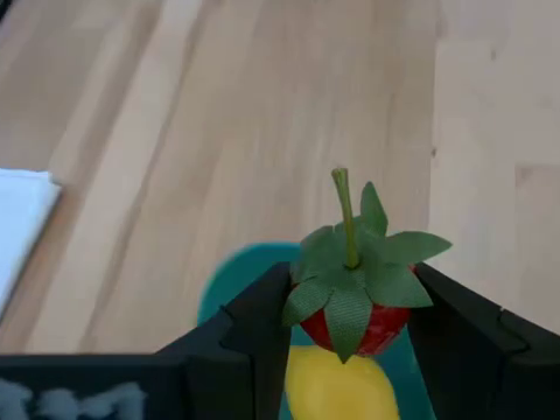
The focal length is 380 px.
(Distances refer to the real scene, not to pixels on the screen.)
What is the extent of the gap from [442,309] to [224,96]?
0.810 ft

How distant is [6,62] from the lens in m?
0.372

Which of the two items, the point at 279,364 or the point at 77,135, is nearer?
the point at 279,364

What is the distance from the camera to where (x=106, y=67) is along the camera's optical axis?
334mm

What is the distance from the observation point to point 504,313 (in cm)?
6.8

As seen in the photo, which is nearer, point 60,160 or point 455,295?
point 455,295

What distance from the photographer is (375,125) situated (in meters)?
0.242

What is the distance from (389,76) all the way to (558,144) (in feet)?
0.369

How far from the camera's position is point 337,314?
0.080 meters

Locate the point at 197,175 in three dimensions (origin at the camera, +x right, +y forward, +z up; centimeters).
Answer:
(-5.5, 26.4, 2.3)

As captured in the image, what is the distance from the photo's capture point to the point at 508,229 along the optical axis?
19.5 cm

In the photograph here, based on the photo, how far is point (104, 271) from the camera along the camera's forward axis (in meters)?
0.253

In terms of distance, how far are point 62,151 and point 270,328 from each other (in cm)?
29.7

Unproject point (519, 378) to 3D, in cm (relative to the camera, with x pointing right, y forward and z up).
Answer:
(3.5, 5.2, -2.4)

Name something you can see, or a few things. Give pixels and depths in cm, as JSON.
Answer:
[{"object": "leafy strawberry", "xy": [358, 306], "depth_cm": 7.9}, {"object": "lemon", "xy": [337, 385], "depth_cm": 15.4}]

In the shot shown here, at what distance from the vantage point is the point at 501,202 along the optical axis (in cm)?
20.2

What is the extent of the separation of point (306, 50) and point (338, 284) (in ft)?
0.796

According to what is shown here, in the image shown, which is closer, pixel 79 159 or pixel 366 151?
pixel 366 151
